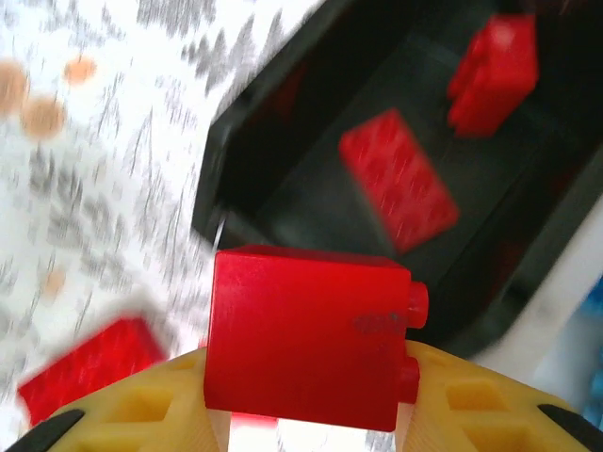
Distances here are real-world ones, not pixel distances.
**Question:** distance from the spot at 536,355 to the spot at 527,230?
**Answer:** About 45 millimetres

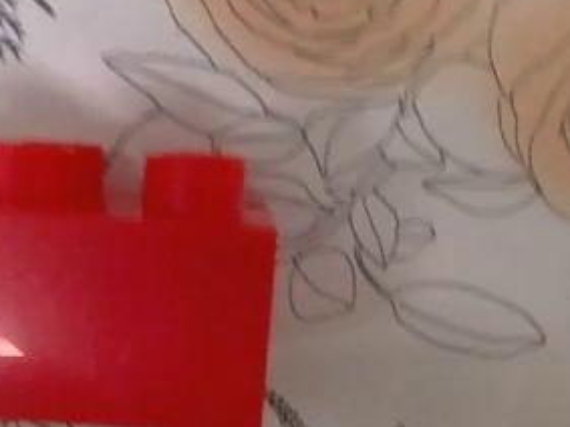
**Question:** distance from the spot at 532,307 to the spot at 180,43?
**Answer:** About 54 millimetres

